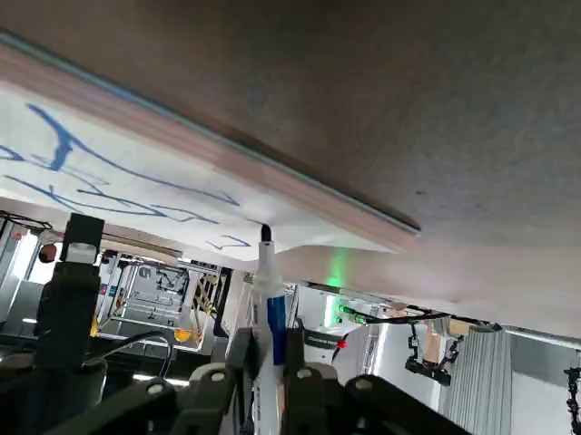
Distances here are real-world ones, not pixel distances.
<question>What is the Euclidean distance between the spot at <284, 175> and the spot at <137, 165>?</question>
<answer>Around 3.9 centimetres, point to point.</answer>
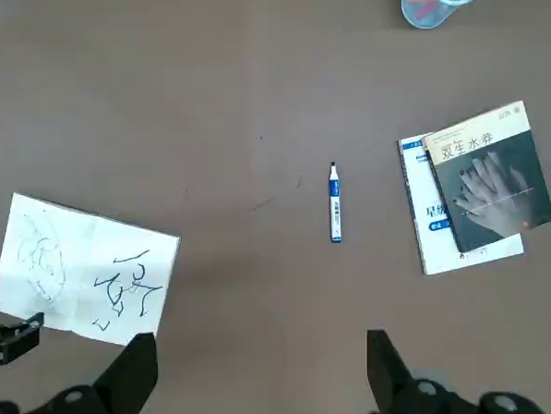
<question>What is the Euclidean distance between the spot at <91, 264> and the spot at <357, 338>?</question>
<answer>Around 48.0 centimetres, point to point.</answer>
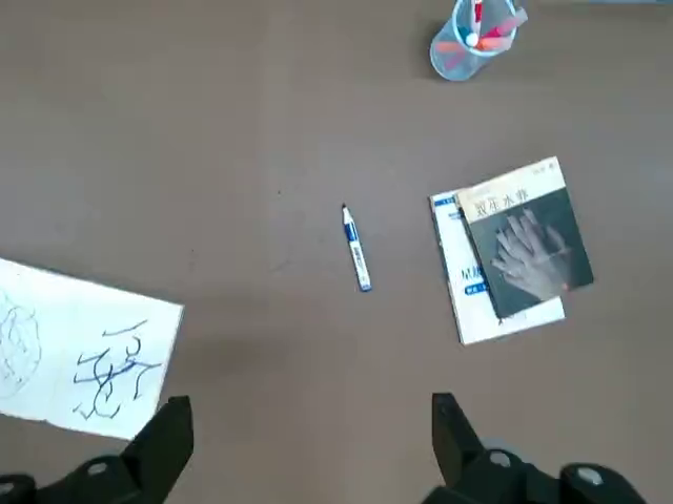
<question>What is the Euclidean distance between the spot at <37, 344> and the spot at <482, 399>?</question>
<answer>Around 67.3 centimetres, point to point.</answer>
